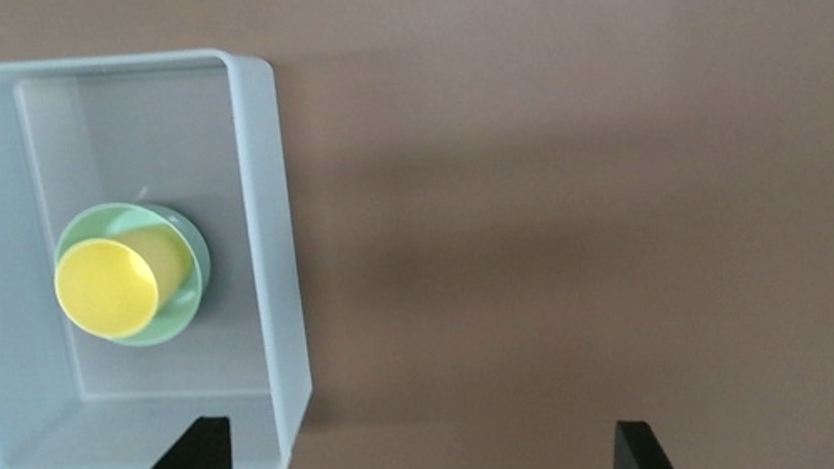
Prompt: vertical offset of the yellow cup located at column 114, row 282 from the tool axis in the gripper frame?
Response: 0.037m down

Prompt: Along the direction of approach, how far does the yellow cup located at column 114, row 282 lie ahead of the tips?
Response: 0.308m

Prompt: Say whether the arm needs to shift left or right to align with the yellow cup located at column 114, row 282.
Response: Left

